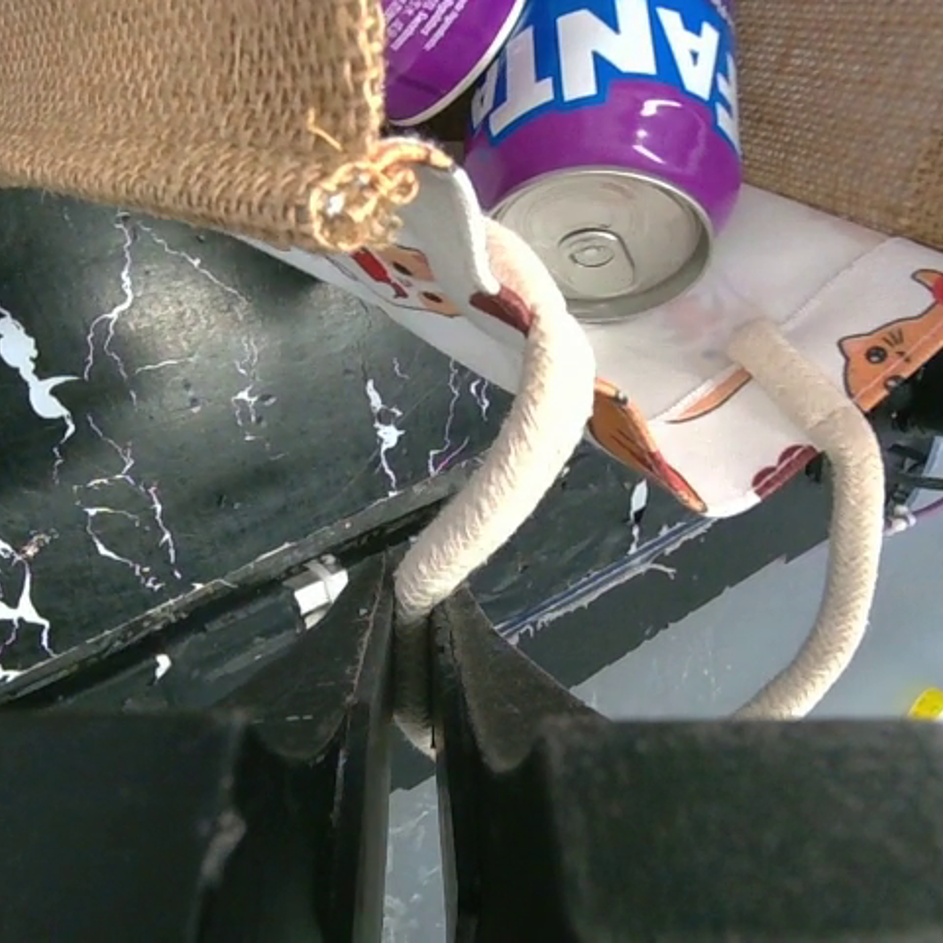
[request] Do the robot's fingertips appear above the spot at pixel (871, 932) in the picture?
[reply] Yes.
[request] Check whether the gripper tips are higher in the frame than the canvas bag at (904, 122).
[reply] No.
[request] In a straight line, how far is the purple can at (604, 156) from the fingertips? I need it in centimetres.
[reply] 9.4 centimetres.
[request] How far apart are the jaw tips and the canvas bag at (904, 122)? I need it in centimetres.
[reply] 15.8 centimetres.
